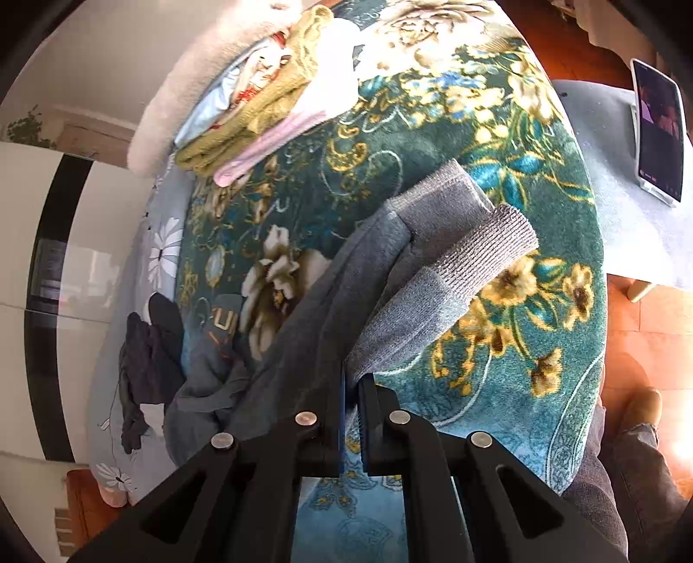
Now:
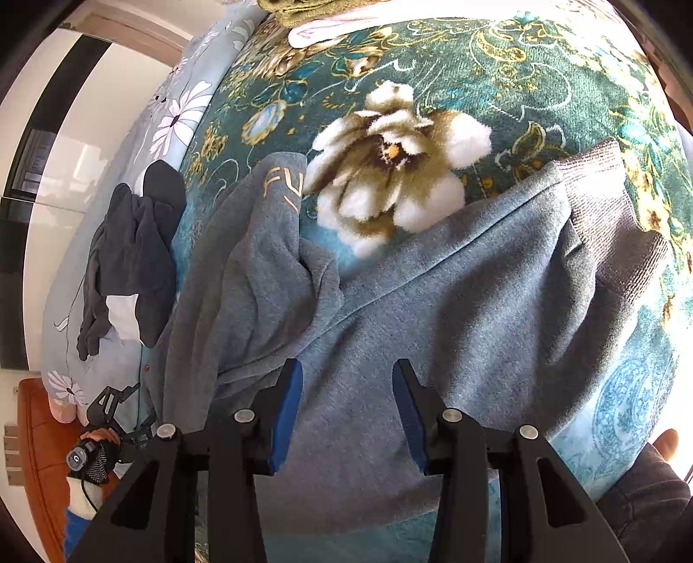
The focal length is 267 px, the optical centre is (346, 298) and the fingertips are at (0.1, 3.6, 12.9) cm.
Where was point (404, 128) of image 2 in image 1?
[284, 274]
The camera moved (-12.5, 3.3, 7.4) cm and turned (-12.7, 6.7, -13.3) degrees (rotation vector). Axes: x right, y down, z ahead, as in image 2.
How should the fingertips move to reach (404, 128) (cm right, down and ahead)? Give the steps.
Match in image 1: (284, 274)
Lens distortion: too large to triangulate
Depth ~ 17.3 cm
Right of the camera ~ 4.5 cm
Down from the camera ~ -13.2 cm
Offset = (right, down, depth) - fingertips = (4.5, -13.2, 17.3) - (0.1, 3.6, 12.9) = (4.4, -16.8, 4.4) cm
Between the fingers? no
